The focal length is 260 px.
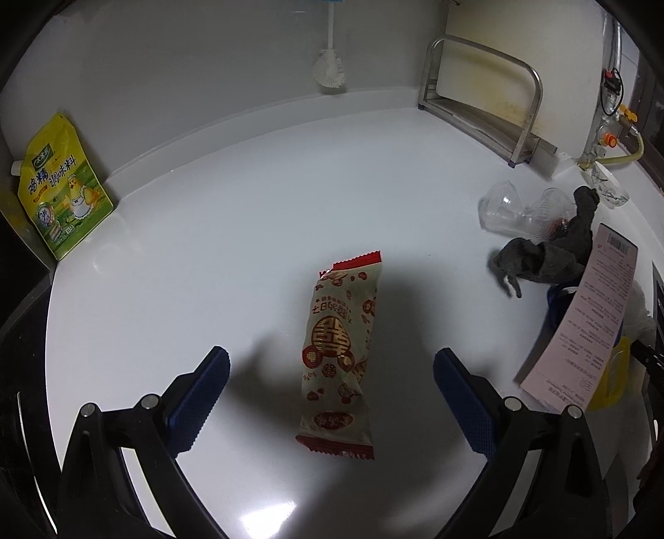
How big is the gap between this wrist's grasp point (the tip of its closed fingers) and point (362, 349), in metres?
0.018

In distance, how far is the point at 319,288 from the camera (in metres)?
0.144

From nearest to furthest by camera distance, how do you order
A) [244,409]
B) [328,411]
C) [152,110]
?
1. [328,411]
2. [244,409]
3. [152,110]

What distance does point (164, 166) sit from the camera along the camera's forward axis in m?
0.264

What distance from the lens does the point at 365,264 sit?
16.0 centimetres

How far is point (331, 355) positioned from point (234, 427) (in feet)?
0.260

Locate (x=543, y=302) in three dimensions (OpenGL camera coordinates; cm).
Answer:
(19.0, -2.1, -16.9)

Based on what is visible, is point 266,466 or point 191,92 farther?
point 191,92

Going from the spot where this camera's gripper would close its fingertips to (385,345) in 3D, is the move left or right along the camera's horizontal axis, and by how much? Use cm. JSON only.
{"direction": "right", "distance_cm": 3.4}

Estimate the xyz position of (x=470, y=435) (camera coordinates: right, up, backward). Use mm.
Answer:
(50, -56, -68)

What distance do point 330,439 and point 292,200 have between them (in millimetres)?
198

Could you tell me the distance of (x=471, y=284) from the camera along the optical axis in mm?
180

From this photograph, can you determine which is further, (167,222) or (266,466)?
(167,222)

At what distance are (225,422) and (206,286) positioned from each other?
10.2cm

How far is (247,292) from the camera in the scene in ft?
0.579

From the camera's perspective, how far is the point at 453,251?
0.647 feet

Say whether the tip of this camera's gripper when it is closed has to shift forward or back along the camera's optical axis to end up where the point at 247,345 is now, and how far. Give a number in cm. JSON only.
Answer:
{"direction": "forward", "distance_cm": 2.4}

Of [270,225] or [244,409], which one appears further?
[270,225]

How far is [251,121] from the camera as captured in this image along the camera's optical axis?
28.9cm

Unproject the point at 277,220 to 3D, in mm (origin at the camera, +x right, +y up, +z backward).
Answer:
(-48, 51, -215)

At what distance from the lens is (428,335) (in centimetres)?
15.9

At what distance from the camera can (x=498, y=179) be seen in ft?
0.873

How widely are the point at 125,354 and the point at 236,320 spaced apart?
10.4 cm

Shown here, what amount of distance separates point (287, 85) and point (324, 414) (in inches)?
14.66

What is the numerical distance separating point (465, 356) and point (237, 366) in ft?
0.492

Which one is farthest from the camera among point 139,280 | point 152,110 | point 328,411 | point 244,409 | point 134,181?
point 134,181

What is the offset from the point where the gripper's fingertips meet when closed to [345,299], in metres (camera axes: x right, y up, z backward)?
(0.007, 0.023, -0.010)
